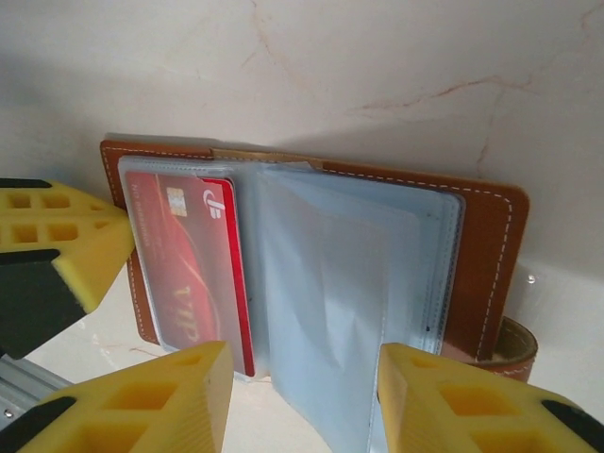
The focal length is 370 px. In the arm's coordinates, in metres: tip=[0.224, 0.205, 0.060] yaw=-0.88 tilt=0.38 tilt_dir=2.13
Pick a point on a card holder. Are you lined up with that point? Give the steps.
Card holder: at (486, 283)
Going straight down, the gripper lands at: (340, 295)
Offset right in the image: about 0.041 m
Offset up in the image: about 0.012 m
Image right, in the arm's axes = (cos(yaw), sin(yaw)) = (cos(-0.88), sin(-0.88)) = (0.637, -0.771)
Image up, in the arm's axes = (-sin(yaw), cos(yaw)) = (0.771, 0.637)
Move = offset right * image right + offset up * image up = 0.041 * (0.637, -0.771) + 0.012 * (0.771, 0.637) = (0.035, -0.024) m
Goal = tip + move = (0.224, 0.205) + (0.035, -0.024) = (0.259, 0.181) m
Distance to move = sqrt(0.035^2 + (-0.024)^2) = 0.042 m
Lined up (within 0.02 m)? 0.042 >= 0.02, so no
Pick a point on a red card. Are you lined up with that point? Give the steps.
Red card: at (192, 274)
Going straight down, the gripper lands at: (340, 295)
Offset right in the image: about -0.065 m
Offset up in the image: about -0.011 m (measured in the arm's xy plane; from this camera angle, the point appears above the landing spot)
Image right, in the arm's axes = (cos(yaw), sin(yaw)) = (cos(-0.88), sin(-0.88)) = (0.637, -0.771)
Image up, in the arm's axes = (-sin(yaw), cos(yaw)) = (0.771, 0.637)
Move = offset right * image right + offset up * image up = -0.065 * (0.637, -0.771) + (-0.011) * (0.771, 0.637) = (-0.050, 0.043) m
Goal = tip + move = (0.224, 0.205) + (-0.050, 0.043) = (0.174, 0.248) m
Distance to move = sqrt((-0.050)^2 + 0.043^2) = 0.066 m
Lined up (within 0.02 m)? 0.066 >= 0.02, so no
